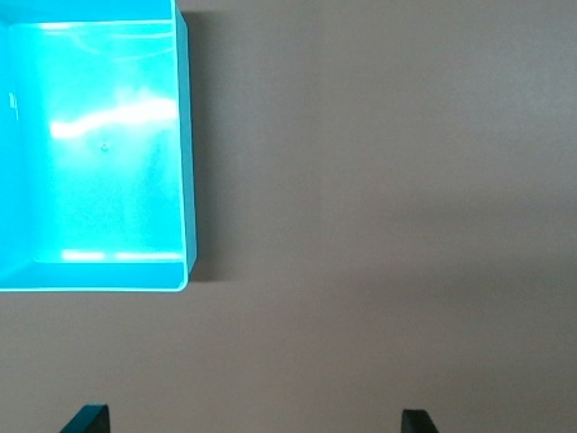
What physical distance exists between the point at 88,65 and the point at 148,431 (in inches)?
19.47

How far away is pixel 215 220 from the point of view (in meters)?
0.639

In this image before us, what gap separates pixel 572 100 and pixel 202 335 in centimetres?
55.6

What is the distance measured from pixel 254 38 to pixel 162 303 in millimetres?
356

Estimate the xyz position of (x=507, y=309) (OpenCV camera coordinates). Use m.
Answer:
(0.290, 0.124, 0.647)

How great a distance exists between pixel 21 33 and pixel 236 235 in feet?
1.180

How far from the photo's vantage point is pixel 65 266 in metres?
0.635

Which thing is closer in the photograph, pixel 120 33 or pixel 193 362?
pixel 120 33

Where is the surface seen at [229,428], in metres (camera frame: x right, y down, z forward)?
(-0.084, 0.299, 0.677)

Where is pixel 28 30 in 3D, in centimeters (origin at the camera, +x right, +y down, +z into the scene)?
(-31.6, -22.6, 61.4)

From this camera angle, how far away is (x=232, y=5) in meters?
0.606

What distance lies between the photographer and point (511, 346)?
0.654 m

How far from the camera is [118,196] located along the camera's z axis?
638 millimetres

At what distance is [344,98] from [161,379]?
445 mm

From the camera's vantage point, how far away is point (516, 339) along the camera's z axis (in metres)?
0.652

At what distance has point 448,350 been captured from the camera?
2.152 feet

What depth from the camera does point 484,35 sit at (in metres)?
0.604

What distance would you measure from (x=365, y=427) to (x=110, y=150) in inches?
19.92

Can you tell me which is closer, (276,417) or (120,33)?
(120,33)

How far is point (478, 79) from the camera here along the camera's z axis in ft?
2.005
